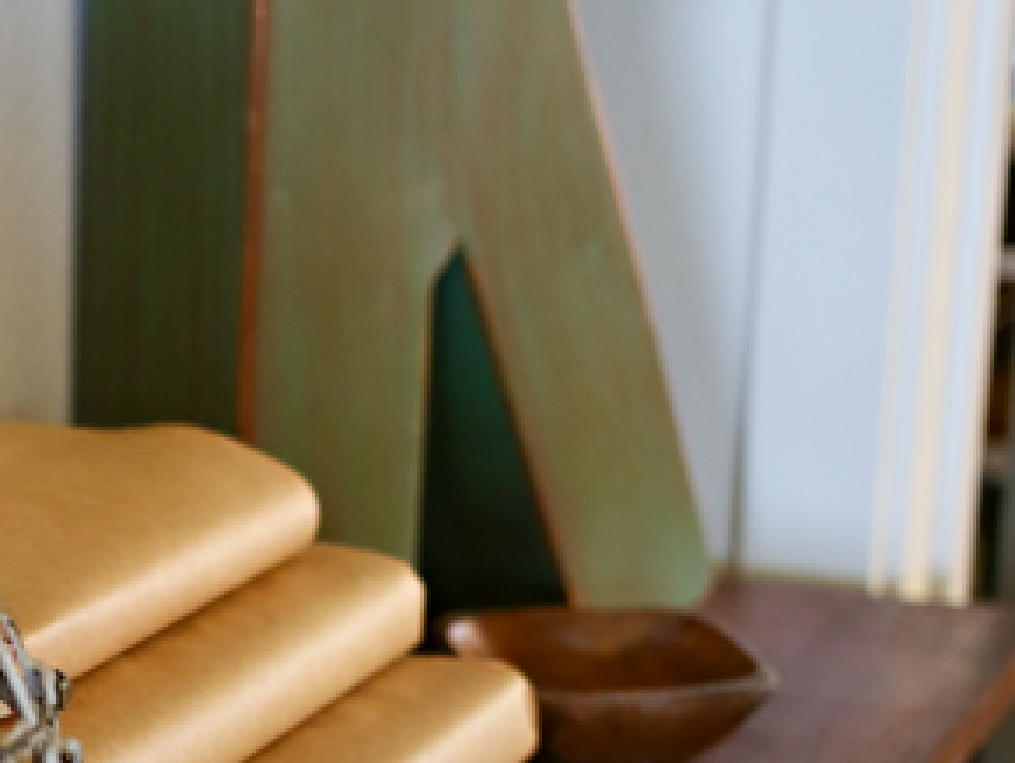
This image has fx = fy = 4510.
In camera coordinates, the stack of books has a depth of 121 cm.
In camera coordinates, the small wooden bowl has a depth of 144 cm.
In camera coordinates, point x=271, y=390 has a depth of 144 cm.
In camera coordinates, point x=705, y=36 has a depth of 170 cm.
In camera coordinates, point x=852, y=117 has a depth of 167 cm.
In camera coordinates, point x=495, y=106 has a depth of 148 cm.
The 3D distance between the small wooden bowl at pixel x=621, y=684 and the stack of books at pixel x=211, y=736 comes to 27 cm.
